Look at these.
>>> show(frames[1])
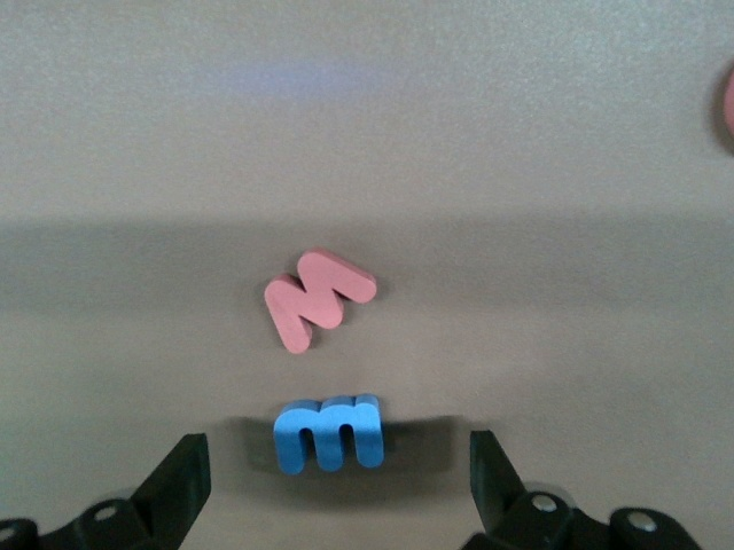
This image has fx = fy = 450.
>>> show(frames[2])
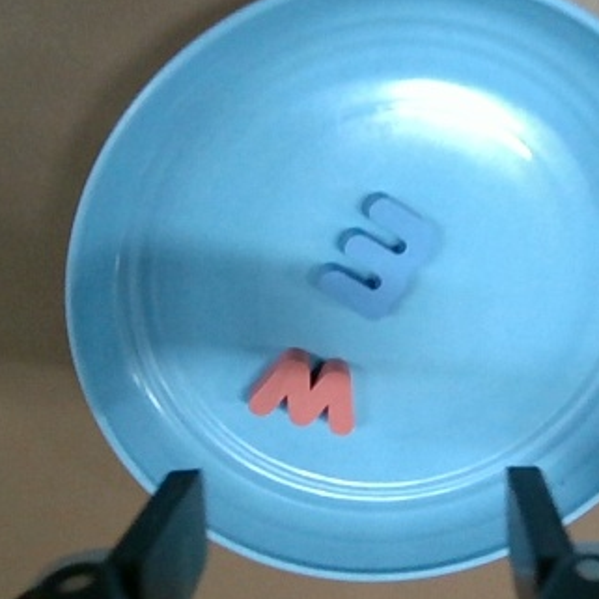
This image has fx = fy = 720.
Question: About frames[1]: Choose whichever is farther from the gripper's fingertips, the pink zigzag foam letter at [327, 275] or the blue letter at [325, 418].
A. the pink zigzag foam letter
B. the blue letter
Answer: A

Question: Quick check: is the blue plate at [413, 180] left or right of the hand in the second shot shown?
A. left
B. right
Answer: B

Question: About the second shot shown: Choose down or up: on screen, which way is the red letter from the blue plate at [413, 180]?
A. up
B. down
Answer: B

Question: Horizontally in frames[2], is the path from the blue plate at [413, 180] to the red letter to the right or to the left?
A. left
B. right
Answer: A

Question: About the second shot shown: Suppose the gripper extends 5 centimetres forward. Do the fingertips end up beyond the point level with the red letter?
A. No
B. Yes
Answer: A

